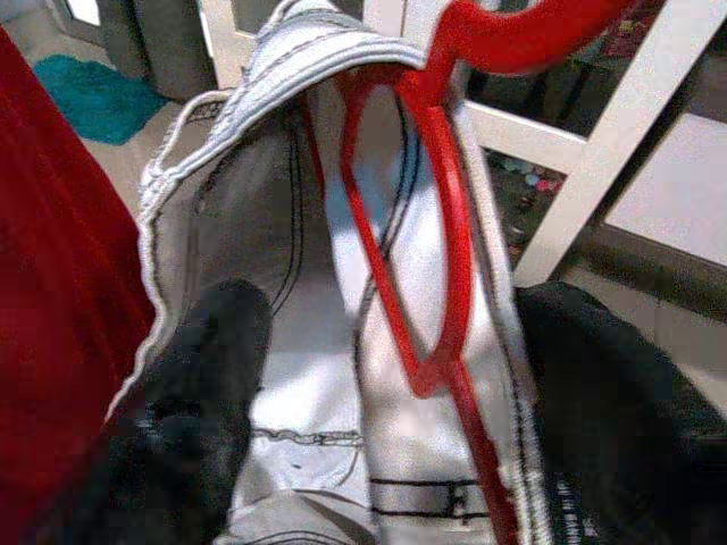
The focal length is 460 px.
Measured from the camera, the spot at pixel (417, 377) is 10.0 cm away.
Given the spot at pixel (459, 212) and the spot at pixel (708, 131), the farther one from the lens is the spot at pixel (708, 131).
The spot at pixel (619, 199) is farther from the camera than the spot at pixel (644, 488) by 65.4 cm.
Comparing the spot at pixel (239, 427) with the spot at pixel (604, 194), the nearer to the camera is the spot at pixel (239, 427).
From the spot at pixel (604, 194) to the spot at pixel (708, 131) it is 16.2 cm.
